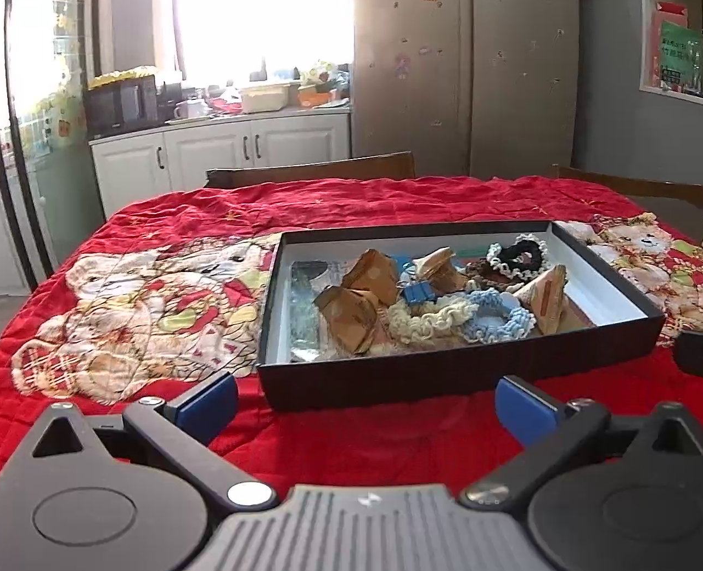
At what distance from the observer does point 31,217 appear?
1446 mm

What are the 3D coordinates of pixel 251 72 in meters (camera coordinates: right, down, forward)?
(-0.571, -1.185, 2.020)

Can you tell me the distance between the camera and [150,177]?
1.852 metres

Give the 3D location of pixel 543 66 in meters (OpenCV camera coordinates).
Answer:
(0.743, -0.860, 1.309)

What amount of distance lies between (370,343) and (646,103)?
1.406 metres

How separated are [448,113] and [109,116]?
1.670 meters

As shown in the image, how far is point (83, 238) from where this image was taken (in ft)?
6.265

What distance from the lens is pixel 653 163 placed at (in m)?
1.063

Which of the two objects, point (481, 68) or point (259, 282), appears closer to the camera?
point (259, 282)

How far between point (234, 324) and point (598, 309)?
339 mm

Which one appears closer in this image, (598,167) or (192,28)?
(598,167)

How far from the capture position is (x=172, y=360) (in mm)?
312

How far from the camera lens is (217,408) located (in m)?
0.127

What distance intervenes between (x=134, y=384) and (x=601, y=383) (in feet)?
1.192

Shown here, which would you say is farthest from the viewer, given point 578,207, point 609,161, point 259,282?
point 609,161

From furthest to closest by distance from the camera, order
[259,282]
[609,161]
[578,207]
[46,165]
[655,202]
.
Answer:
[46,165]
[609,161]
[655,202]
[578,207]
[259,282]

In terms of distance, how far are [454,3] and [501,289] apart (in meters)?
1.362

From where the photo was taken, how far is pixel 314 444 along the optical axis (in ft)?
0.792

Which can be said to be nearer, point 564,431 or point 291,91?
point 564,431

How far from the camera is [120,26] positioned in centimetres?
176.4

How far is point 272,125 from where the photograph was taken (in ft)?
5.802

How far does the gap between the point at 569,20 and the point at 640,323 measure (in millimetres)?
1577

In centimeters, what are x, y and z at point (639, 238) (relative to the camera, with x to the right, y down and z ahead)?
(41.5, -6.6, 48.2)
